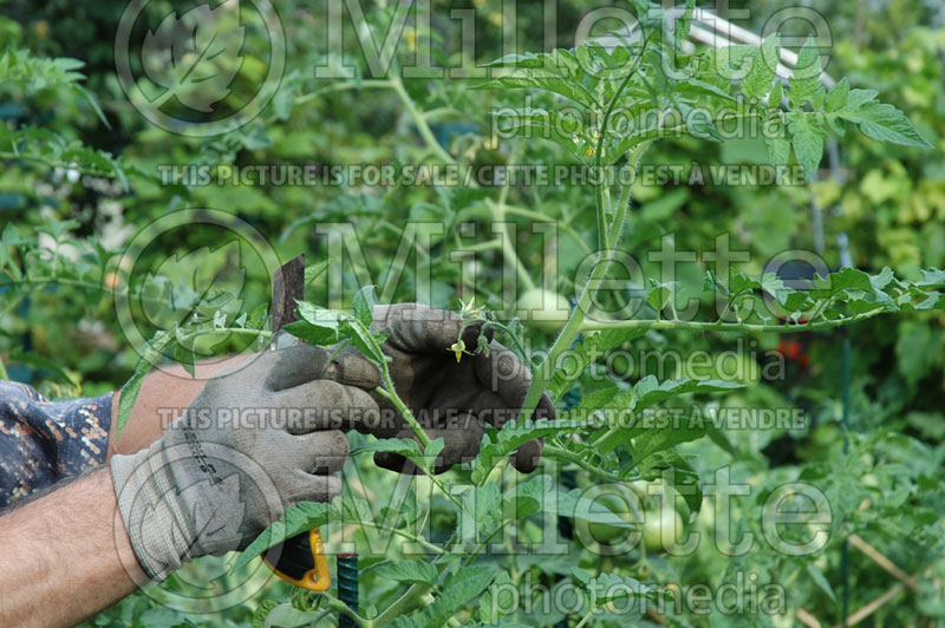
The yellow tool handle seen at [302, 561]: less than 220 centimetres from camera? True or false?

true

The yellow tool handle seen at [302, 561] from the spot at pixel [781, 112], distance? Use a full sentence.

Between the yellow tool handle seen at [302, 561] and the spot at pixel [781, 112], the distance is 41.9 centimetres.

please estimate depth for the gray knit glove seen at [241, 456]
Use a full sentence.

The distance between the lens and the gray knit glove seen at [241, 456] is 95.9 centimetres.

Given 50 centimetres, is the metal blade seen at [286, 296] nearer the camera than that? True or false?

false

